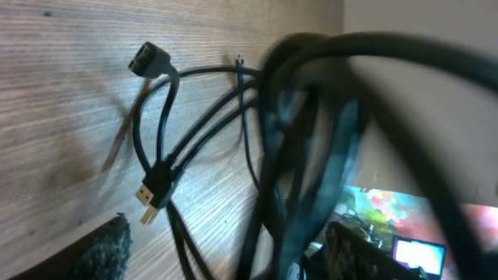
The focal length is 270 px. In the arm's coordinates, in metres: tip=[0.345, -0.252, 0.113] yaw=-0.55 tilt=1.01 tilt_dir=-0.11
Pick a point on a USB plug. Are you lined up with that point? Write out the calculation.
USB plug: at (154, 192)
Spot straight below the gripper: (60, 178)
Error right in the picture: about 0.035 m
Error up in the picture: about -0.009 m
Picture right, in the arm's axes = (cos(yaw), sin(yaw)) = (cos(-0.55), sin(-0.55)) = (0.853, -0.523)
Picture up, in the arm's axes = (-sin(yaw), cos(yaw)) = (0.523, 0.853)
Move = error right * picture right + error up * picture up = 0.035 * (0.853, -0.523) + (-0.009) * (0.523, 0.853) = (0.025, -0.026) m
Goal = tip + move = (0.345, -0.252) + (0.025, -0.026) = (0.370, -0.278) m
Length of the move = sqrt(0.025^2 + (-0.026)^2) = 0.036 m
Lined up (within 0.02 m)? 0.036 >= 0.02, so no
